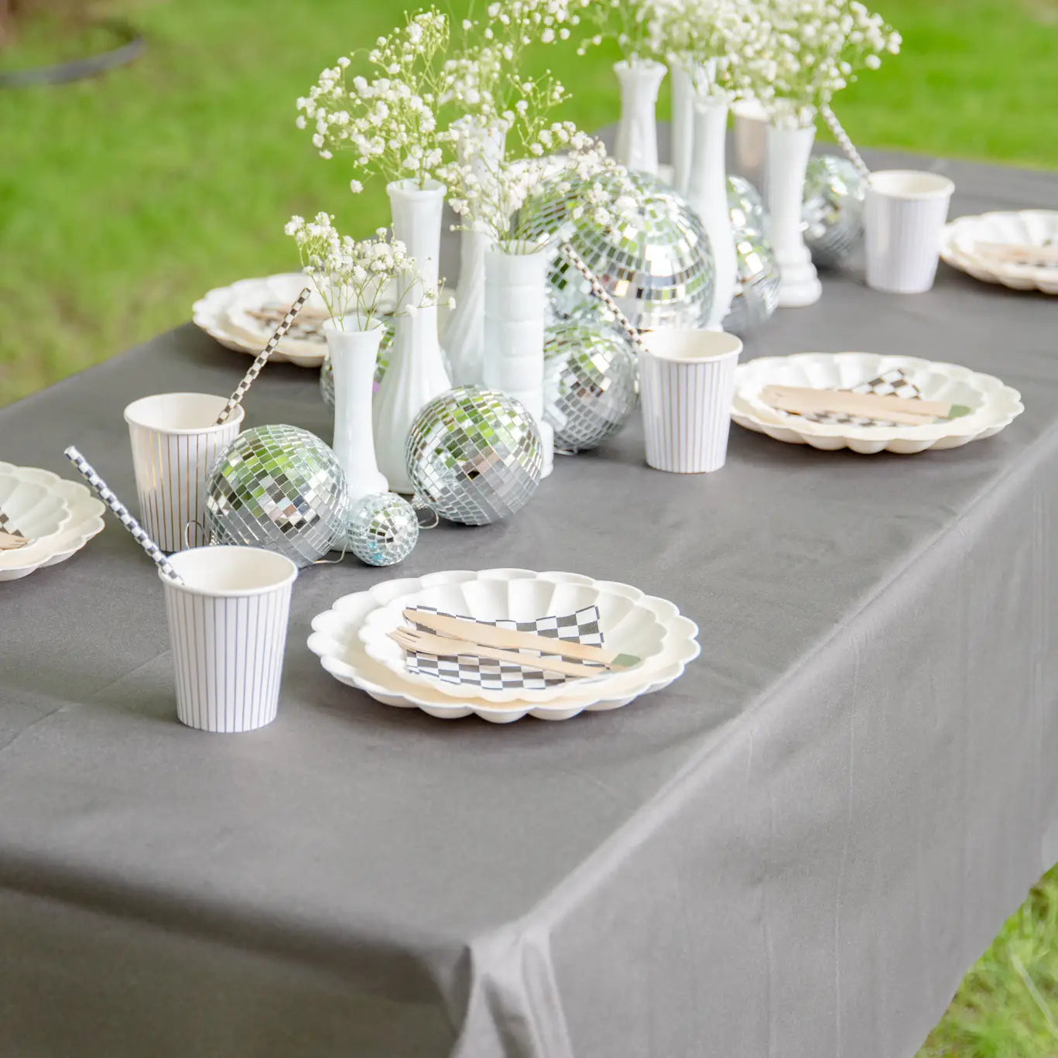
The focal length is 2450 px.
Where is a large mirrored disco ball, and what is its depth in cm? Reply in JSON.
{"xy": [628, 251], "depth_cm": 191.3}
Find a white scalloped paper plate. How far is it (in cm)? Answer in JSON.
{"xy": [443, 706], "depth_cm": 143.9}
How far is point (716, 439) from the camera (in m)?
1.816
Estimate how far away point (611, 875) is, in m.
1.342
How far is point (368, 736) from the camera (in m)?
1.447
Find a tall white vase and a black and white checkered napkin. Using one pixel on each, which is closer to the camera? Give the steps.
Tall white vase: pixel (411, 331), depth ≈ 173.5 cm
Black and white checkered napkin: pixel (503, 669), depth ≈ 150.0 cm
Compare the depths: 150.0 < 173.5
Closer: black and white checkered napkin
